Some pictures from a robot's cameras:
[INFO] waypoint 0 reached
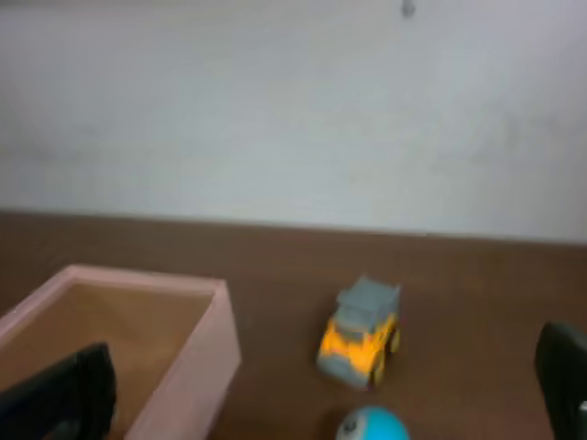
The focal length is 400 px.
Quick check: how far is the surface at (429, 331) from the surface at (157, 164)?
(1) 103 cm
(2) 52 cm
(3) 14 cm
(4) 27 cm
2

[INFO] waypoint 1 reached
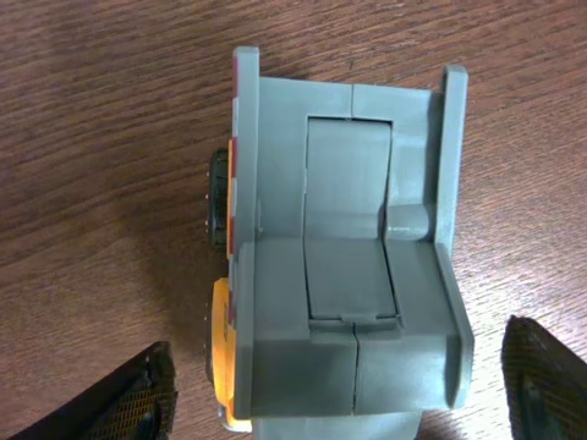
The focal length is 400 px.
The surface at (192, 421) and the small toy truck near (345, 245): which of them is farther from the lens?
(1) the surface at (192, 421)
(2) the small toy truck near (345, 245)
1

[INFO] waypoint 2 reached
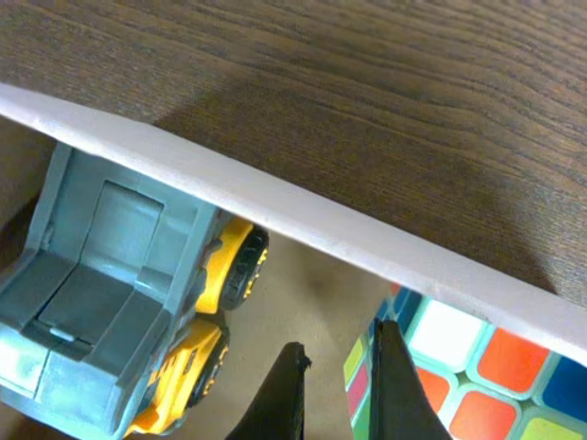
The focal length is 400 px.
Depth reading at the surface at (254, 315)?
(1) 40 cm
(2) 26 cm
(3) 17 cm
3

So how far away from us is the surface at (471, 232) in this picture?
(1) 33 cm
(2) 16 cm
2

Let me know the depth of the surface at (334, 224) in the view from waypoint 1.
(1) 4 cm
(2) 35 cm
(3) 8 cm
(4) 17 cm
3

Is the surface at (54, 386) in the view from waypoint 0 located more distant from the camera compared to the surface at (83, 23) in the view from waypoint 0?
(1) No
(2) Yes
1

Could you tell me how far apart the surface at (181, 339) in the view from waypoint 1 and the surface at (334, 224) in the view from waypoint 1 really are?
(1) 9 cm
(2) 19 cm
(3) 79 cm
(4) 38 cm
1

